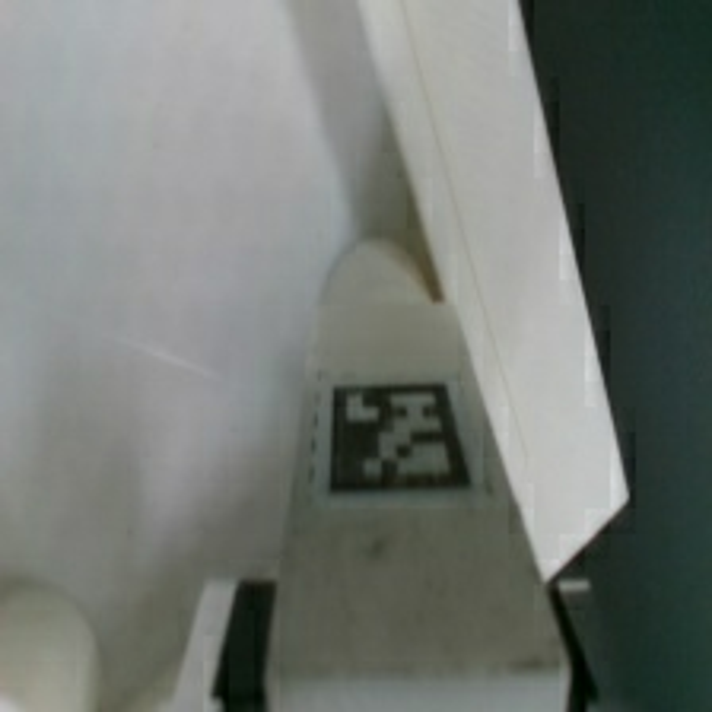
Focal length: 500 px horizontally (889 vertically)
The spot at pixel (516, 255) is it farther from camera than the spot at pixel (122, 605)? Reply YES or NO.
NO
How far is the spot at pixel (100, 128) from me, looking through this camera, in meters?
about 0.124 m
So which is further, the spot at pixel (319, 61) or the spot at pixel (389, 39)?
the spot at pixel (319, 61)
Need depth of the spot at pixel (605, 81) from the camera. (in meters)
about 0.132 m
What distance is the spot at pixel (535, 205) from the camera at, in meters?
about 0.109 m
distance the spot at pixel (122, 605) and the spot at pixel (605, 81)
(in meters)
about 0.159 m
